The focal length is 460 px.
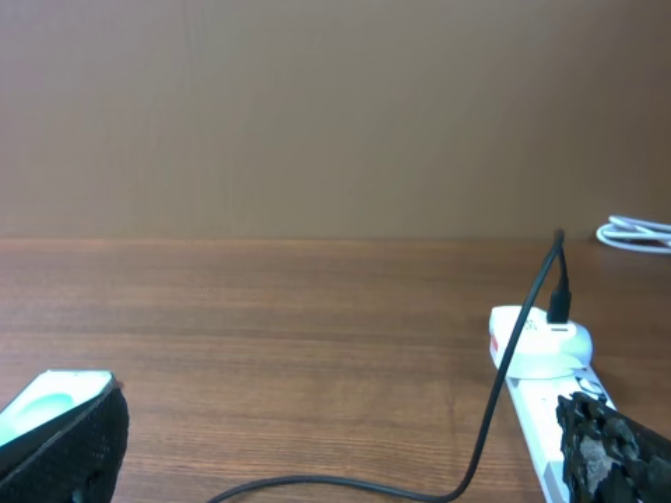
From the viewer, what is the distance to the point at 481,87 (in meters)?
0.550

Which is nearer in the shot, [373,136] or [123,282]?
[123,282]

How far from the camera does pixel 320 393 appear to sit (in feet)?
1.204

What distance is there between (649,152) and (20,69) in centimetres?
81.3

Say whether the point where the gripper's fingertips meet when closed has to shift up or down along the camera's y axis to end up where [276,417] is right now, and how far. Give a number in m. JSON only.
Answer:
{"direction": "down", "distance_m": 0.092}

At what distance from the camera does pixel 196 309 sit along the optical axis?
489 millimetres

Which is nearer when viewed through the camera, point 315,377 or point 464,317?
point 315,377

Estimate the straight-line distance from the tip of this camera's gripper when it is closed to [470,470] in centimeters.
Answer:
24.5

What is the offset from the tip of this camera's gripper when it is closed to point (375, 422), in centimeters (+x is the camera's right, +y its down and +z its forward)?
(2.8, 9.3, 24.2)

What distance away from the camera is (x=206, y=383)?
1.255ft

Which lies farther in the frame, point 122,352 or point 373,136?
point 373,136

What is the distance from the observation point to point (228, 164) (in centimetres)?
61.7

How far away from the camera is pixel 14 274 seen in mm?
581

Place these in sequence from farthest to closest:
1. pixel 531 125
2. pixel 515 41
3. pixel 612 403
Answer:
pixel 531 125 > pixel 515 41 > pixel 612 403

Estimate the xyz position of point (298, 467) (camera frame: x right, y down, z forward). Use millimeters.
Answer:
(-25, 145, 304)

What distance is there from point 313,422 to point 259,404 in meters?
0.048

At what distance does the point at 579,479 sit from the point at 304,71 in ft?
1.793

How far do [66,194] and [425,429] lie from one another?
596 mm

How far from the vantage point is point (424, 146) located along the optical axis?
0.586 m

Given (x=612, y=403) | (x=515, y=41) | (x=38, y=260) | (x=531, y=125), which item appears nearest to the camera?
(x=612, y=403)

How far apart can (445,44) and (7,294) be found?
1.939 ft

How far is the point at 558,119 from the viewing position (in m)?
0.559

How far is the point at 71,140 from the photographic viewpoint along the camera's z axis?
61.9 cm

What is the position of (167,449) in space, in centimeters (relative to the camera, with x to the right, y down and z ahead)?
(-11.9, 14.0, 32.2)

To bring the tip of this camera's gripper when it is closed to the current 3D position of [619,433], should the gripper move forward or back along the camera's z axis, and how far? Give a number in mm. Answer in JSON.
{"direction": "back", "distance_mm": 20}

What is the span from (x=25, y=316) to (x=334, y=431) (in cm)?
36.9

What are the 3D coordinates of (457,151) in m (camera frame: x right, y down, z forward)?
(0.160, -0.130, 0.586)
